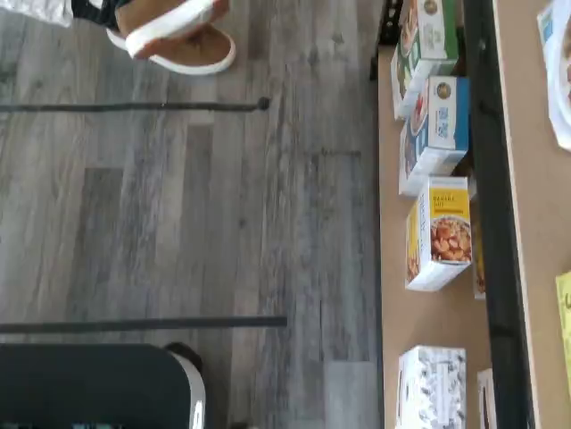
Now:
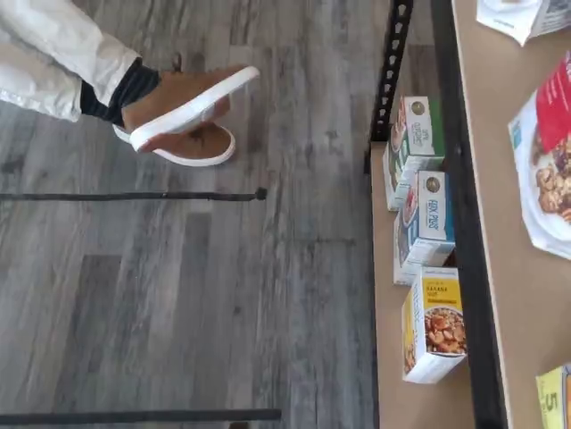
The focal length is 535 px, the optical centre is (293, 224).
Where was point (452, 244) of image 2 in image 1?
[462, 153]
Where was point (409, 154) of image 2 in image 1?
[420, 58]
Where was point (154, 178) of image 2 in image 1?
[152, 87]
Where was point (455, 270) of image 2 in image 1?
[464, 179]
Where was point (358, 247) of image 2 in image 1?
[363, 158]
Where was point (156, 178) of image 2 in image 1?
[154, 87]
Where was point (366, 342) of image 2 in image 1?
[370, 253]
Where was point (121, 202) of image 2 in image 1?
[120, 113]
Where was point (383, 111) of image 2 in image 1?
[392, 11]
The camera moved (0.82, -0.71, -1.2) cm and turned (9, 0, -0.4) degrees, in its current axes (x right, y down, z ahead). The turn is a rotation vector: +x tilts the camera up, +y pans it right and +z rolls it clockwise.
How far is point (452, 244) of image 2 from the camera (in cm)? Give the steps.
Same point in image 1: (462, 153)
Lens distortion: small
With the camera's turn undone = (462, 153) rotated by (-9, 0, 0.4) degrees = (461, 239)
Disparity in x = 461 − 452 = 9 px, too small to triangulate
Estimated depth ≈ 85.2 cm
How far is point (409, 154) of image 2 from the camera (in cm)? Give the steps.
Same point in image 1: (420, 58)
Lens distortion: small
With the camera's turn undone = (420, 58) rotated by (-9, 0, 0.4) degrees = (416, 147)
Disparity in x = 416 − 409 = 7 px, too small to triangulate
Estimated depth ≈ 91.0 cm
